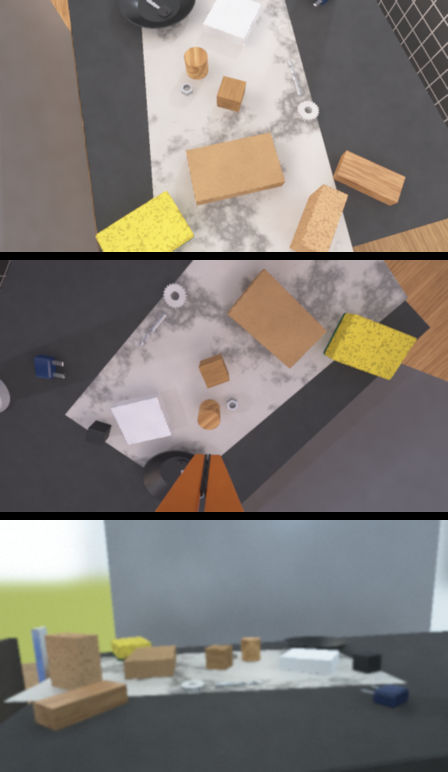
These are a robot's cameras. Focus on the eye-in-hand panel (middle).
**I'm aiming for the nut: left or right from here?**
right

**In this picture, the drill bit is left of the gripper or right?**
left

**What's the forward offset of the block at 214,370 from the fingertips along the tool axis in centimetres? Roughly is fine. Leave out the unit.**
23

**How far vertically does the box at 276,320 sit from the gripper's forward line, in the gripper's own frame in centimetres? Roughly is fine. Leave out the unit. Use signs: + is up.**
+5

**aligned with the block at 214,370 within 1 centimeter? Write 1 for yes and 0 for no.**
0

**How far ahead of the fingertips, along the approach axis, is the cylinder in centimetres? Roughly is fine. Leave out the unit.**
22

